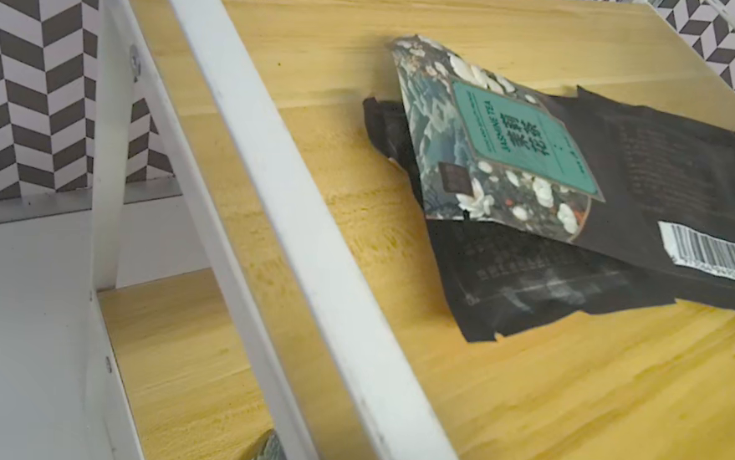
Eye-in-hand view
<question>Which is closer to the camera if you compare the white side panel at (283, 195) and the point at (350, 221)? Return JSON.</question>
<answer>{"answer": "white side panel at (283, 195)"}</answer>
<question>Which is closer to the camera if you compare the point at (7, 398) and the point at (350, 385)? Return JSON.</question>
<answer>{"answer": "point at (350, 385)"}</answer>
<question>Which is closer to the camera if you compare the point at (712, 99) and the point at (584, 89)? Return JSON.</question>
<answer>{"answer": "point at (584, 89)"}</answer>
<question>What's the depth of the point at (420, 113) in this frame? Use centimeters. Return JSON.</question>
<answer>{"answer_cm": 16.2}</answer>
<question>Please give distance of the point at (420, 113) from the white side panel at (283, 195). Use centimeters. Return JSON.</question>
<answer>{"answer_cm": 6.0}</answer>
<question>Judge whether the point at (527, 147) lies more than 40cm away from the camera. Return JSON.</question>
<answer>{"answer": false}</answer>
